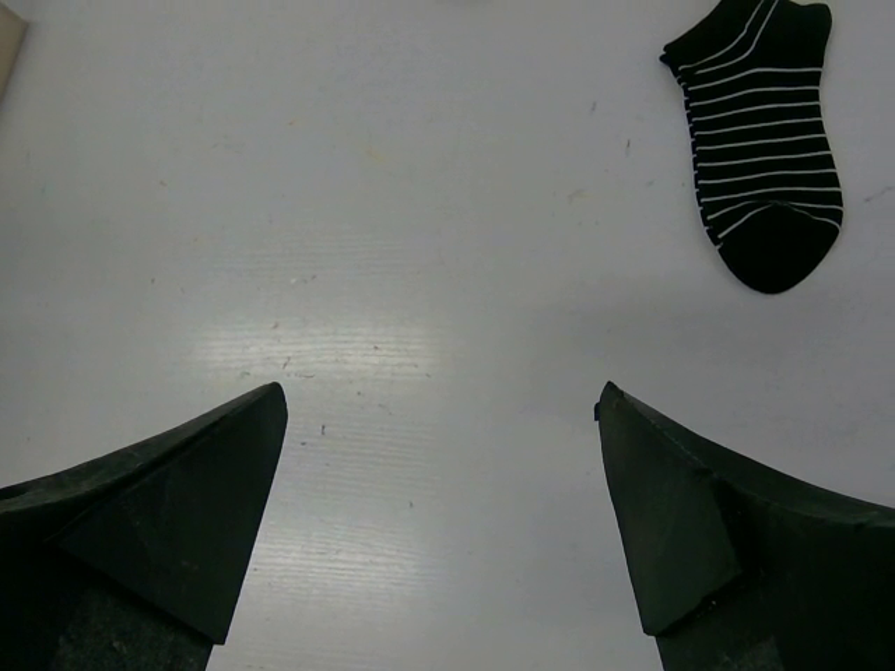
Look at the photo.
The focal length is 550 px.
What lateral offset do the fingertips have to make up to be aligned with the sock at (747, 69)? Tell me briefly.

About 0.189 m right, I think.

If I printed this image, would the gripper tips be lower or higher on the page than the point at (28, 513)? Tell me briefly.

The gripper tips are higher in the image.

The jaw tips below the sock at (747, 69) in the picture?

Yes.

